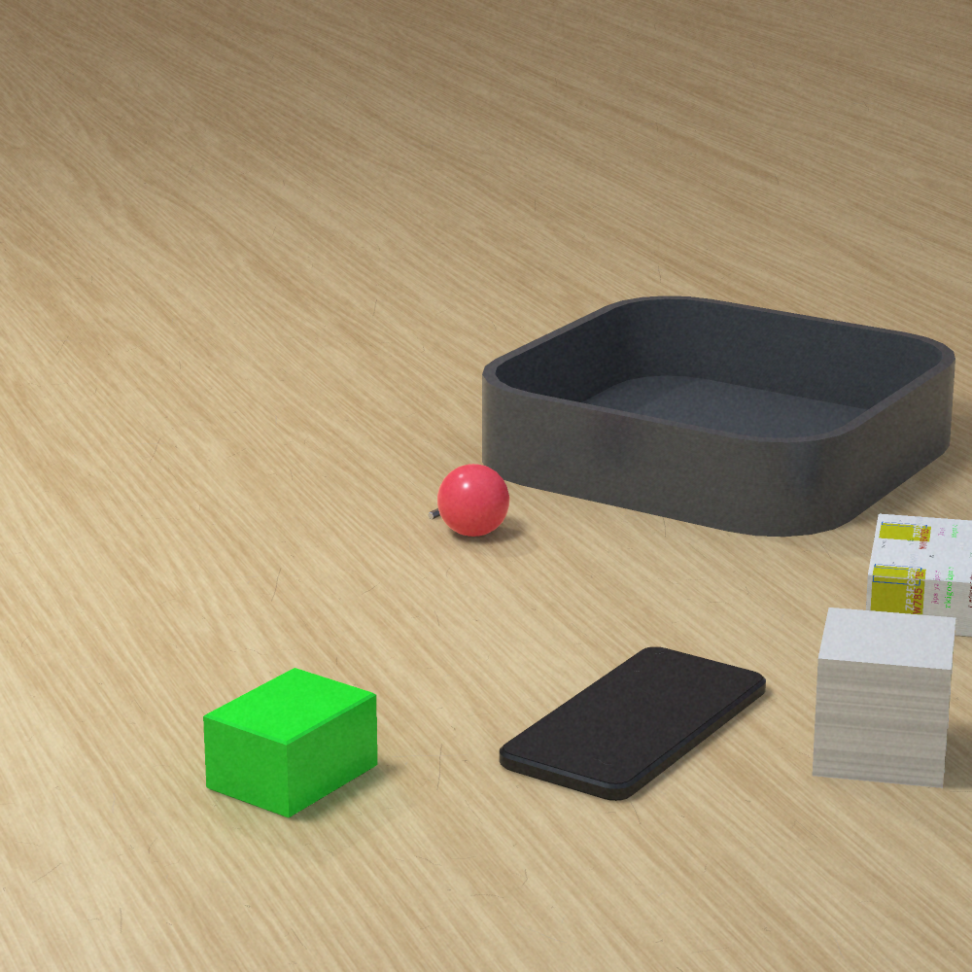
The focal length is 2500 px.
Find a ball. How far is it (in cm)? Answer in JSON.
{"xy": [473, 500], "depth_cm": 135.4}
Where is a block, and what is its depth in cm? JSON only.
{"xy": [884, 697], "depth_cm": 108.9}
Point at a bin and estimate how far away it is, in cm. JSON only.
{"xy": [725, 392], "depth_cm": 160.3}
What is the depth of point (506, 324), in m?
1.753
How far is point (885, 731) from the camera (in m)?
1.095
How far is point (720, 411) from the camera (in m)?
1.567
